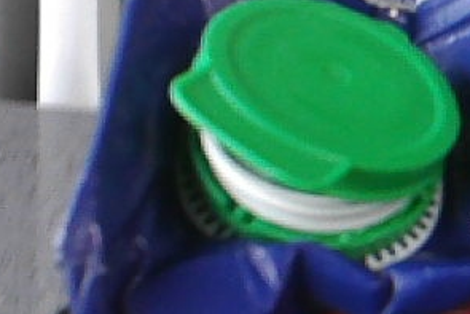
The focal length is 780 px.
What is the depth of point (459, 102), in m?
0.089
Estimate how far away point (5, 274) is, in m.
0.395
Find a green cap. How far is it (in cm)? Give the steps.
Location: (313, 90)
Opposite edges: (198, 54), (451, 146)
Apparent size = √((451 − 198)² + (146 − 54)²) = 269 px
Physical size ≈ 2.7 cm
Distance from the camera = focal length × physical size ÷ apparent size = 780 × 2.7 ÷ 269 = 7.8 cm
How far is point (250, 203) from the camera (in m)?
0.075
